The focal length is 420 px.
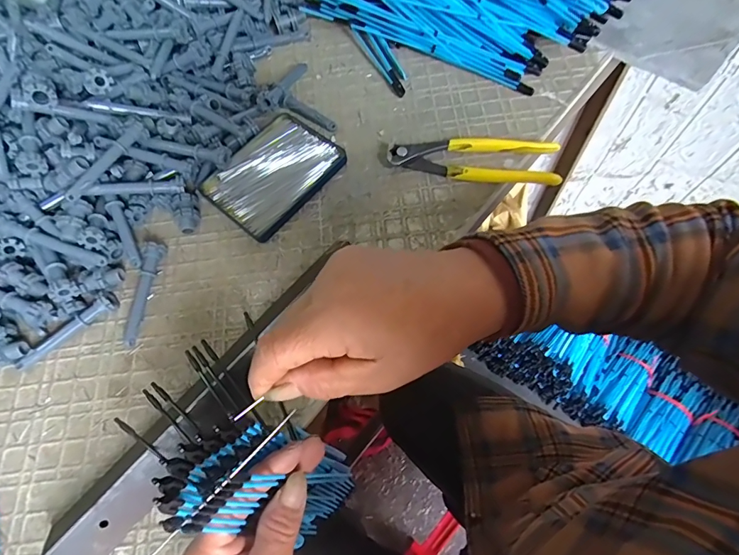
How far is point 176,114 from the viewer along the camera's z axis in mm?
455

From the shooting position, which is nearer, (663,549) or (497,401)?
(663,549)

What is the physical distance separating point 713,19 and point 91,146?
26.66 inches

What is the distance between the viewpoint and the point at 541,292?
214 millimetres

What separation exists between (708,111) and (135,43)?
76.5 centimetres

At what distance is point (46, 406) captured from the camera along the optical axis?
36.4 centimetres

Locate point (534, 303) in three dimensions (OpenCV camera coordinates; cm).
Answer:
(8.4, 1.3, 21.3)

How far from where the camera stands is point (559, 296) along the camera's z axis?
221 millimetres

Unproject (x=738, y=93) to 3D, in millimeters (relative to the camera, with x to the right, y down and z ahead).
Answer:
(503, -250, 567)

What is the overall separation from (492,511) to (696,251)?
340 mm

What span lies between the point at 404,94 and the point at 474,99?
77 mm

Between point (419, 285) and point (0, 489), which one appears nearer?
point (419, 285)

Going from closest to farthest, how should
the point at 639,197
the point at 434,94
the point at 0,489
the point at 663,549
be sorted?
the point at 663,549, the point at 0,489, the point at 434,94, the point at 639,197

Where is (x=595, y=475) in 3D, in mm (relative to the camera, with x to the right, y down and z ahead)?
(227, 199, 413)

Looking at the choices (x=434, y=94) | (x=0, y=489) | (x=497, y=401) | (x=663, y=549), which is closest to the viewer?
(x=663, y=549)

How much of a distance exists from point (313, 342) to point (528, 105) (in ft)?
1.271

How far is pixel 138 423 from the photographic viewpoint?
352mm

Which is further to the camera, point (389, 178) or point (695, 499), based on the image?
point (389, 178)

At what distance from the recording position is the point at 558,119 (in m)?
0.439

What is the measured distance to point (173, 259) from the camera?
41.2 cm

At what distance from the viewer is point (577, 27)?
42.0cm

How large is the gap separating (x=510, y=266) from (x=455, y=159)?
0.242 metres

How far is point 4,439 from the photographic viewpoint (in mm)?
355
